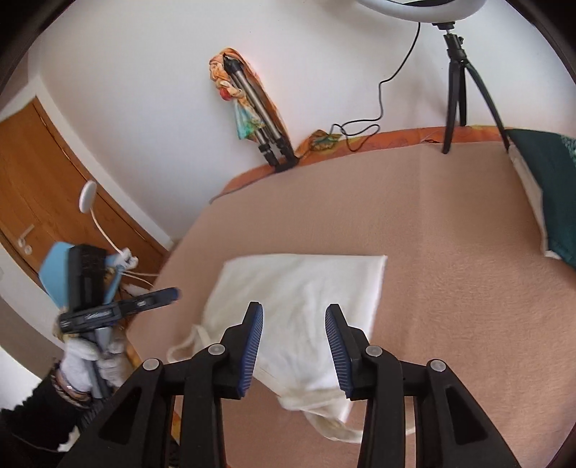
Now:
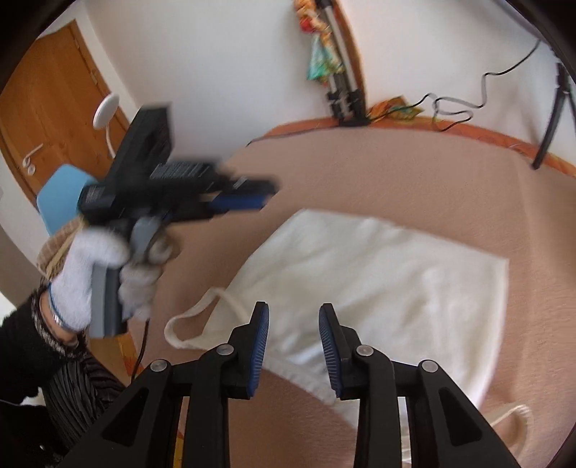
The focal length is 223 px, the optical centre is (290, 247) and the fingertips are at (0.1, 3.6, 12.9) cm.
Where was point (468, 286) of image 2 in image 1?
[339, 287]
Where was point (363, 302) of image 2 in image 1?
[269, 321]
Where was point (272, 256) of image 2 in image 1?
[221, 295]
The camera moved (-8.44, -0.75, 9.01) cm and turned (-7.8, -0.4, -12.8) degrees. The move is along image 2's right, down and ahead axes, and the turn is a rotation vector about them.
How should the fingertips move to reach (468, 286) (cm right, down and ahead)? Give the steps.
In image 1: (339, 287)
Lens distortion: too large to triangulate
Estimated depth ≈ 12.0 cm
Right of the camera ≈ 12.7 cm
Down from the camera ≈ 2.8 cm
From the fingertips = (right, down, depth) − fingertips = (12.7, 2.8, 12.0) − (0.1, 3.6, 12.9) = (12.6, -0.8, -0.9) cm
Would the fingertips close on that exact spot? no
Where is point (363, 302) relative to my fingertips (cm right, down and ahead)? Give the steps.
In image 1: (269, 321)
Lens distortion: small
Corrected for the turn = (269, 321) rotated by (7.8, 0.4, 12.8) degrees = (259, 283)
Parallax in x = 259 − 363 = -104 px
Pixels from centre = 259 − 290 = -31 px
Depth = (focal length × move right − pixels from centre × move ahead) / parallax = (223 × (-8.44) − (-31) × 9.01) / (-104) = (-1882.12 − (-279.31)) / (-104) = -1602.81 / (-104) = 15.4 cm
Right of the camera ≈ 5.3 cm
Down from the camera ≈ 4.0 cm
From the fingertips = (right, down, depth) − fingertips = (5.3, 4.0, 15.4) − (0.1, 3.6, 12.9) = (5.2, 0.4, 2.5) cm
Would the fingertips close on that exact spot? no
